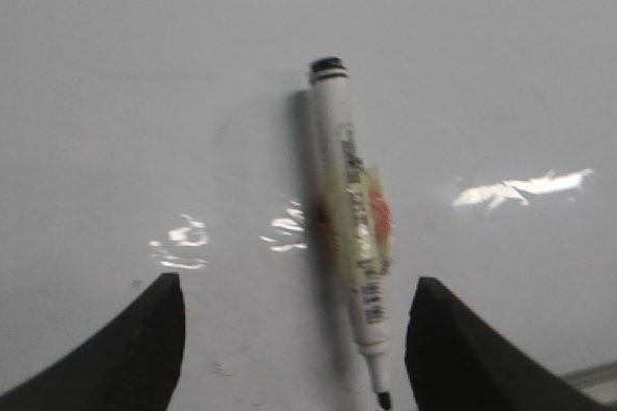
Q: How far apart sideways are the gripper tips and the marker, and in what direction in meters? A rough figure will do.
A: right 0.02
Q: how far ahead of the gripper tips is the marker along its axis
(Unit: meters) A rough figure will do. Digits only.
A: 0.08
